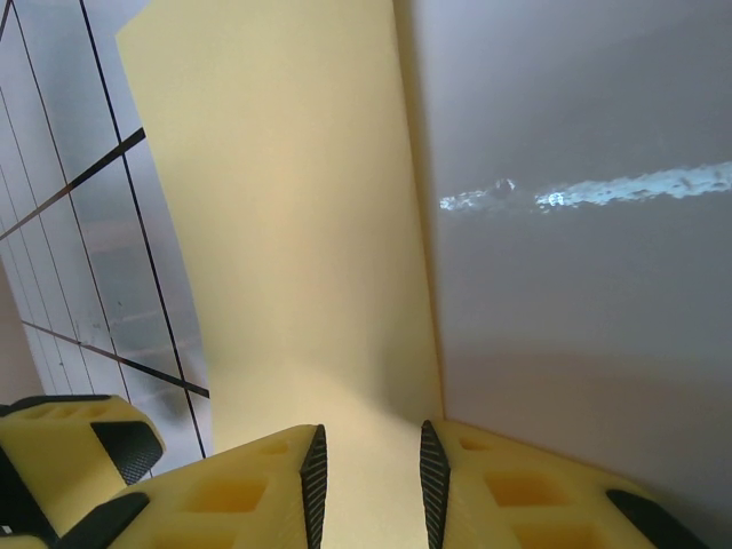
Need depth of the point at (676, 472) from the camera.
It's about 0.062 m away.
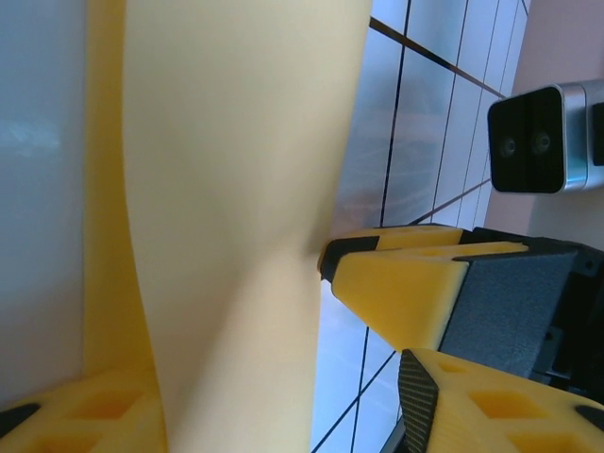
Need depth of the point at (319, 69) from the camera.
It's about 0.122 m away.
